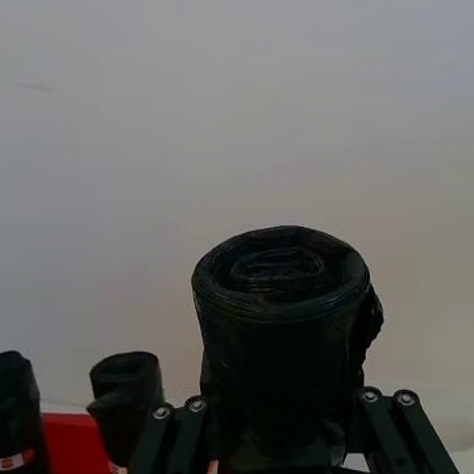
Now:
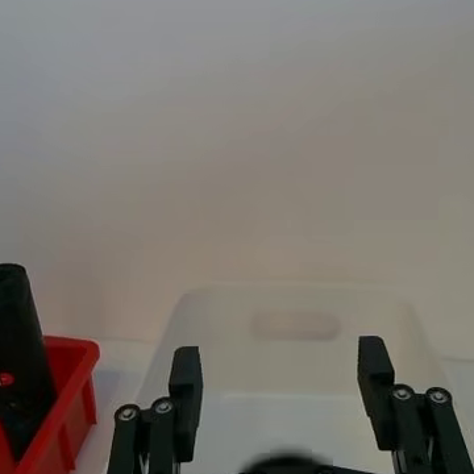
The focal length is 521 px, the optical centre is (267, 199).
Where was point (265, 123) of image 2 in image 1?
[394, 210]
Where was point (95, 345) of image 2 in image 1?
hidden
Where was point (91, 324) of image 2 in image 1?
hidden
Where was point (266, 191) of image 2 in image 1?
[393, 281]
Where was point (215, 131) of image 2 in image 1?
[341, 218]
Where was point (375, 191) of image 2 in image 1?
out of view
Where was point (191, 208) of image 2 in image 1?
hidden
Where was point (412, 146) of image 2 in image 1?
out of view
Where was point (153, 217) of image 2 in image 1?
hidden
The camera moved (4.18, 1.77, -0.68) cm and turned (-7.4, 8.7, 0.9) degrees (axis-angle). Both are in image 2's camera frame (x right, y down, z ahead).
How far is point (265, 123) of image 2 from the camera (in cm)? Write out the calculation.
Same point in image 1: (394, 210)
Lens distortion: small
With the camera's turn undone = (394, 210) rotated by (7.4, -8.7, -0.9) degrees = (313, 142)
Shift in x = 313 - 265 = 48 px
Pixels from centre = 313 - 267 = 46 px
Depth = (focal length * move right - pixels from centre * move ahead) / shift = (521 * 4.18 - 46 * (-0.68)) / 48 = (2177.78 - (-31.28)) / 48 = 2209.06 / 48 = 46.0 cm
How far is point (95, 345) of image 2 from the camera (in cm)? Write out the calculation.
Same point in image 1: hidden, so can't triangulate
Depth by eye ~ 43.7 cm
